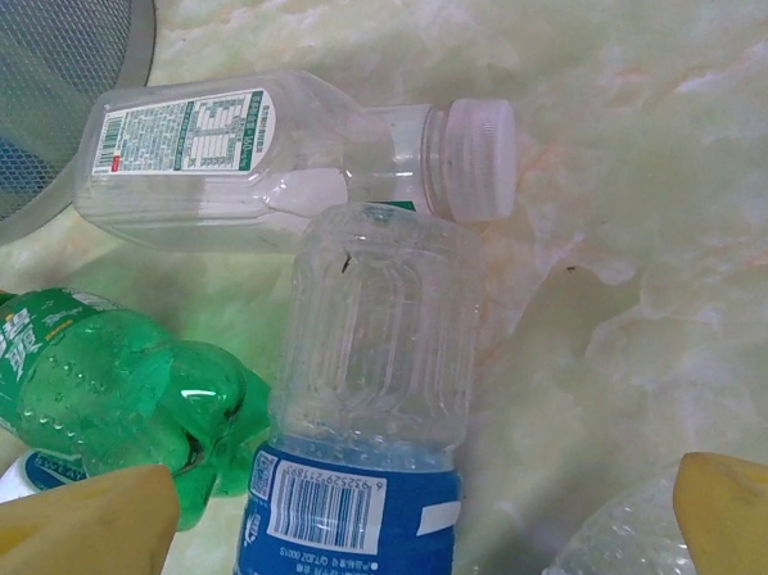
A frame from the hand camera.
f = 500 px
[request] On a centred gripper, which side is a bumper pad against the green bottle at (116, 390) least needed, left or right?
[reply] right
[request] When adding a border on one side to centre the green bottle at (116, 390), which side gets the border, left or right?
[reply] left
